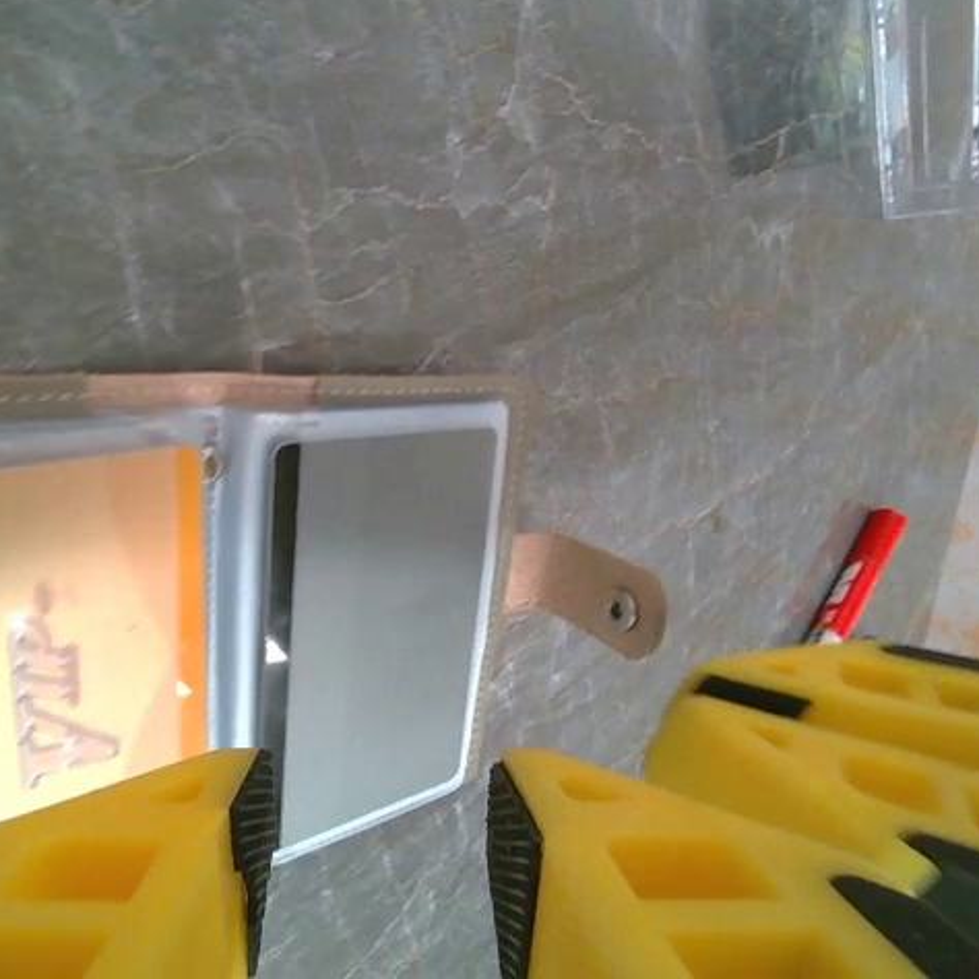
**Question:** Say someone nudges the tan-orange card at (x=15, y=612) straight away from the middle of the picture. Would it slide right or left?
**Answer:** left

**Question:** Which image half, left or right, should the arm drop a lid in so it is on the other side from the tan-orange card at (x=15, y=612)?
**Answer:** right

